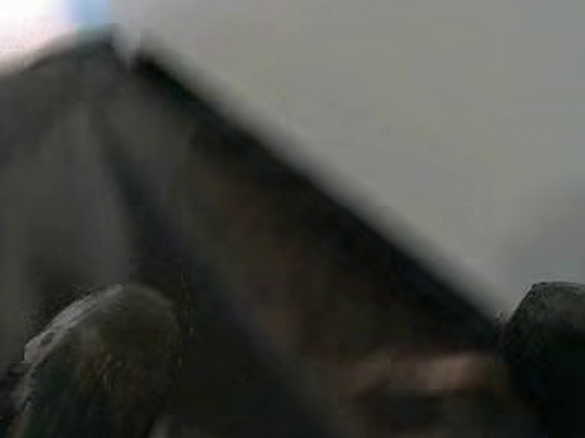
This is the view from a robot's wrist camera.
<question>distance from the spot at column 556, row 419 to the spot at column 71, row 321? Use millimetres.</question>
<answer>63</answer>
<question>How much distance separates the camera from the spot at column 562, row 415? Use millimetres.</question>
<answer>82</answer>
<question>Depth of the spot at column 566, row 435 from the viewer? Use millimetres.</question>
<answer>82</answer>
<question>Range to the spot at column 71, row 321? Use millimetres.</question>
<answer>80</answer>
<question>Does the spot at column 102, row 427 lie beyond 30 mm of the camera? Reply YES or NO.</question>
<answer>YES</answer>
<question>Camera-to-spot at column 572, row 326 range? Use millimetres.</question>
<answer>79</answer>
